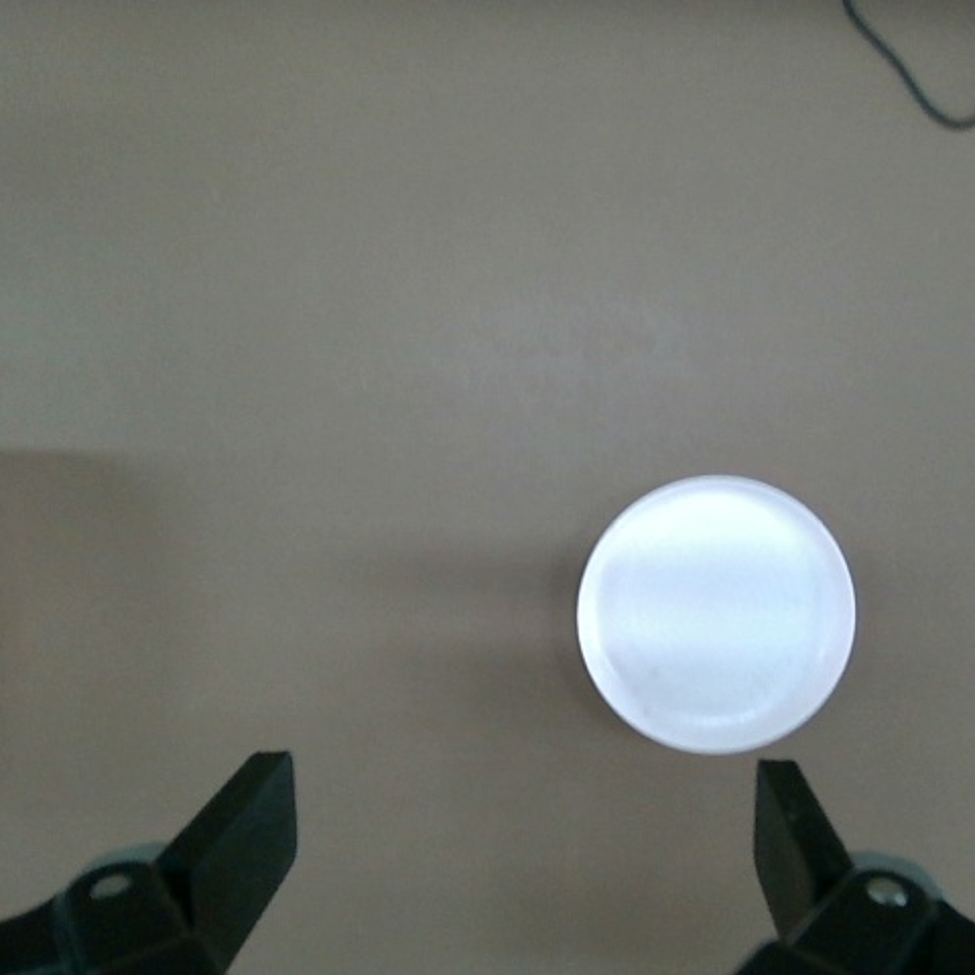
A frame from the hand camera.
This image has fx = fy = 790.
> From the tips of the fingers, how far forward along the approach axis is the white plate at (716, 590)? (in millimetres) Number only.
368
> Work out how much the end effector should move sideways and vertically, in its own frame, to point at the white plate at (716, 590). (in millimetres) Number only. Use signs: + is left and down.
-104, 51
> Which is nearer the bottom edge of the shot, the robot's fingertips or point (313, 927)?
point (313, 927)
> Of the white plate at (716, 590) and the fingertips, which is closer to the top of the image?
the white plate at (716, 590)
